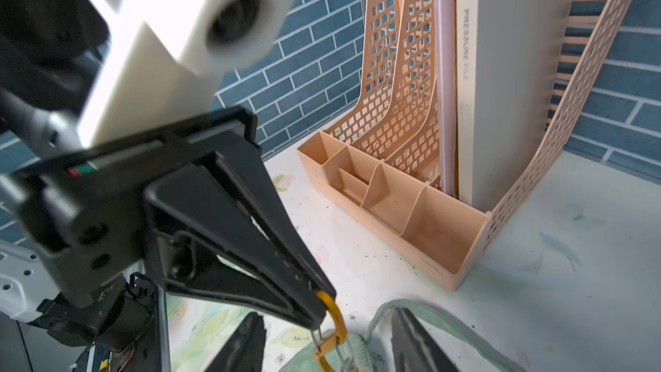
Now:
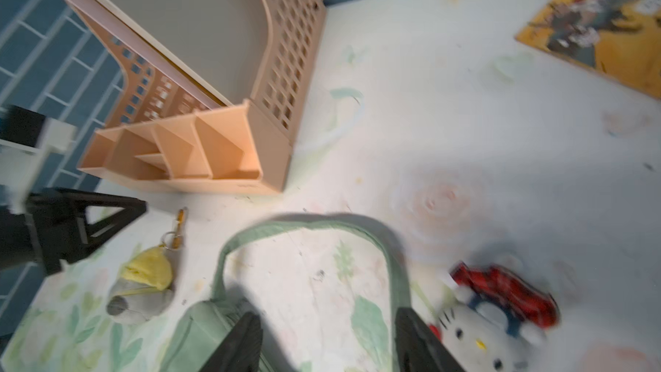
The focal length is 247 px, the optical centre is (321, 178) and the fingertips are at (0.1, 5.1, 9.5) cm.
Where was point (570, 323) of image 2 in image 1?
out of view
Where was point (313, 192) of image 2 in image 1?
[488, 317]
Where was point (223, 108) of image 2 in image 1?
[459, 201]
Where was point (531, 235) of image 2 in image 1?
out of view
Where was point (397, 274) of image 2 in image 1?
out of view
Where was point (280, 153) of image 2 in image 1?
[473, 260]
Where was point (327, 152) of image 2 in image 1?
[518, 290]
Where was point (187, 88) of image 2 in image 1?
[446, 172]
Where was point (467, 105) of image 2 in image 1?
out of view
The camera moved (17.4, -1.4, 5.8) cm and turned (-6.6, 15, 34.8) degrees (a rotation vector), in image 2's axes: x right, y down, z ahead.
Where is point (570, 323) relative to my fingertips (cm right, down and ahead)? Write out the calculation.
Match in image 1: out of view, so can't triangulate
Estimated depth ≈ 17.3 cm
Right of the camera ≈ 17.5 cm
Down from the camera ≈ 9.5 cm
Offset = (right, down, depth) − fingertips = (17.5, 9.5, 17.3) − (0.1, 5.1, 9.5) = (17.4, 4.4, 7.8) cm
Would closing now pinch that exact spot? no
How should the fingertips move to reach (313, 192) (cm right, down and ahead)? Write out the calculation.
Match in image 1: (488, 317)
Lens distortion: small
Corrected for the turn = (488, 317) rotated by (6.6, -15, -34.8) degrees = (437, 186)
Parallax in x = 437 − 313 = 124 px
Pixels from centre = 437 − 321 = 116 px
Depth = (focal length × move right − pixels from centre × move ahead) ÷ parallax = (247 × 17.4 − 116 × 5.8) ÷ 124 = (4297.8 − 672.8) ÷ 124 = 3625 ÷ 124 = 29.2 cm
Right of the camera ≈ -0.9 cm
Down from the camera ≈ 1.5 cm
Offset = (right, down, depth) − fingertips = (-0.9, 1.5, 29.2) − (0.1, 5.1, 9.5) = (-1.0, -3.6, 19.7) cm
Would closing now pinch that exact spot? no
